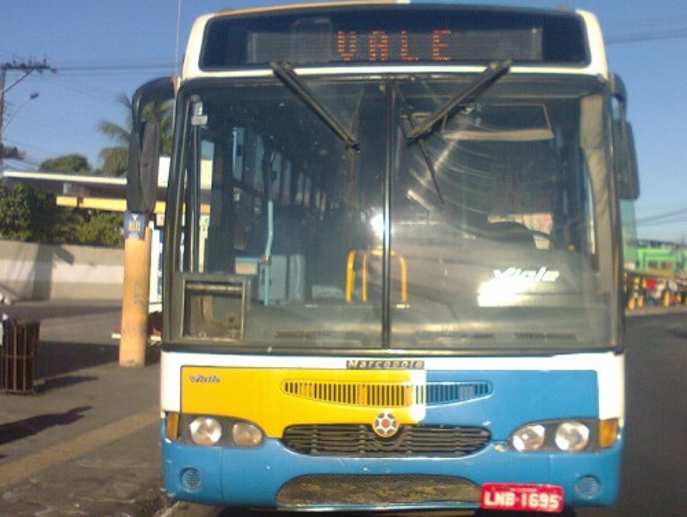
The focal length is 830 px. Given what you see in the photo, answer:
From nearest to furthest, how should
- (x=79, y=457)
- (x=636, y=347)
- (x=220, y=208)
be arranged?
(x=220, y=208)
(x=79, y=457)
(x=636, y=347)

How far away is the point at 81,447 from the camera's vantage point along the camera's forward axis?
7910 millimetres

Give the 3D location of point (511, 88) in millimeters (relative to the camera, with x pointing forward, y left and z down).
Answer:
(4774, -974, -982)

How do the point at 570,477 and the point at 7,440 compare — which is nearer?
the point at 570,477

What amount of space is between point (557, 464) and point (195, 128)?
2814 millimetres

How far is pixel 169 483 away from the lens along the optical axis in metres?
4.67

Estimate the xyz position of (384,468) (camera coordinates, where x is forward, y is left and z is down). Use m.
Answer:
(4.38, -0.22, 1.12)

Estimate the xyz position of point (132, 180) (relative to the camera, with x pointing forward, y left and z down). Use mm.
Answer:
(5042, 1269, -467)

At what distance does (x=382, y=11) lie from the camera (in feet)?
16.9

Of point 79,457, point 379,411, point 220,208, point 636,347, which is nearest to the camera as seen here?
point 379,411

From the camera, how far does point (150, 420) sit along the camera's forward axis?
9.65 meters

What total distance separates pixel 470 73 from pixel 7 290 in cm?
3360

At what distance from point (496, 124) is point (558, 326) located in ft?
4.04

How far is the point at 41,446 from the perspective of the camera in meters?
7.93

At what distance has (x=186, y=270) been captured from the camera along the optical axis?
4.83 m

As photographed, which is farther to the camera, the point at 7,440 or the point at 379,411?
the point at 7,440

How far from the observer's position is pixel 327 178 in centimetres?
486

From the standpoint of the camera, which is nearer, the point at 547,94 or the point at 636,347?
the point at 547,94

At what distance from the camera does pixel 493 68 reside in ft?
15.5

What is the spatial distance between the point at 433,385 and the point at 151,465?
144 inches

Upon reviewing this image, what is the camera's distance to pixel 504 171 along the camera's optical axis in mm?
4832

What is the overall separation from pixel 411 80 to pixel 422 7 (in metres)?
0.63

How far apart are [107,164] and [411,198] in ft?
111
